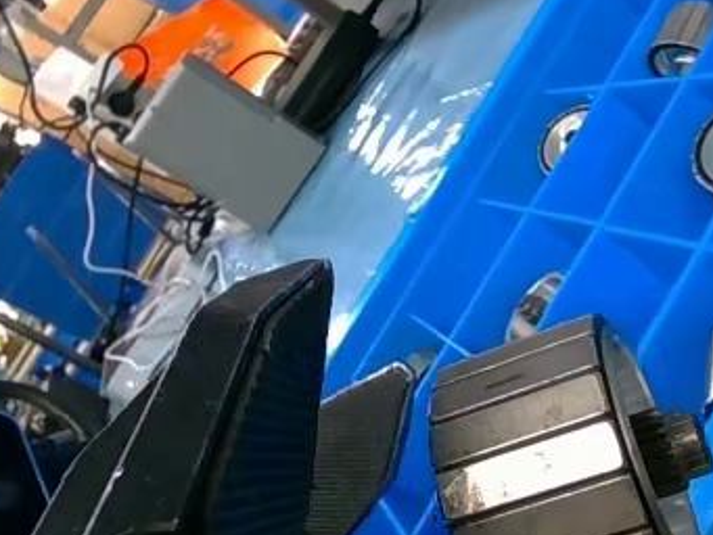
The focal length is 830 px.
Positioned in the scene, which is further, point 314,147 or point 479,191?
point 314,147

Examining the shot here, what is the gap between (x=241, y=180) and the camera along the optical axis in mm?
889

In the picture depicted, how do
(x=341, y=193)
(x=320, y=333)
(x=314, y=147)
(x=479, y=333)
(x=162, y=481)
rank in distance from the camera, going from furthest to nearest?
(x=314, y=147) → (x=341, y=193) → (x=479, y=333) → (x=320, y=333) → (x=162, y=481)

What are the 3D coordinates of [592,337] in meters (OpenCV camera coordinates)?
(0.035, 0.010, 0.117)

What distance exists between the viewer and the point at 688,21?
268 millimetres

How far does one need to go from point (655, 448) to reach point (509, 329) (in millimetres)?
170

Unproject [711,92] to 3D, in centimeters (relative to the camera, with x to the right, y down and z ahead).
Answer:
(10.7, -5.2, 23.3)

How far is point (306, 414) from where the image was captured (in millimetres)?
92

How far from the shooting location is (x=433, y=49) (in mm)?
713

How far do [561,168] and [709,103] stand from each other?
0.203 feet

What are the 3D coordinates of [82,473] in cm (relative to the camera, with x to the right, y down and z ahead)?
(-2.2, 1.7, 7.2)

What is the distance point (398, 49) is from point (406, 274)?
0.562 m

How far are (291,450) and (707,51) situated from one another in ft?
0.679

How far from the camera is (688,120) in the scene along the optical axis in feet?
0.774

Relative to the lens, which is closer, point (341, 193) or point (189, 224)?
point (341, 193)

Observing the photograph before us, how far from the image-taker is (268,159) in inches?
34.87

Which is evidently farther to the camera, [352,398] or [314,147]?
[314,147]

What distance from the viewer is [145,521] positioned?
0.064 metres

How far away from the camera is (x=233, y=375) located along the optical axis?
0.075 metres

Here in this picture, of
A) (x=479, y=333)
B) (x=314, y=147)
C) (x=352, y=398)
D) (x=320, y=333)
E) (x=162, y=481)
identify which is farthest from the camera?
(x=314, y=147)

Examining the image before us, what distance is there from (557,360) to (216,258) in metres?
0.926

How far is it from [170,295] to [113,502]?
0.973 m

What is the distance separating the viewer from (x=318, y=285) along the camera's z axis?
0.100 meters
